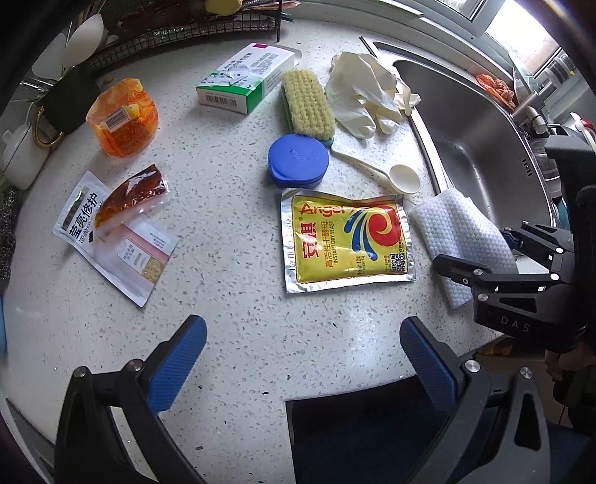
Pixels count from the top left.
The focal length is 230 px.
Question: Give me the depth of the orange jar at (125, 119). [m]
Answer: Approx. 0.110 meters

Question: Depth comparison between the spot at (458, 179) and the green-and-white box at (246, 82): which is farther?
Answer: The spot at (458, 179)

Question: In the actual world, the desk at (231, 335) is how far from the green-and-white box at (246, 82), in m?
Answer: Approx. 0.193 meters

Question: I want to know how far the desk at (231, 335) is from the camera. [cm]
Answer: Approx. 12.7 centimeters

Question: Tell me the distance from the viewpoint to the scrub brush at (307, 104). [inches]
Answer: Approx. 5.8 inches

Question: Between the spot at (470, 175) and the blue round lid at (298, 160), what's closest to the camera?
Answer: The blue round lid at (298, 160)

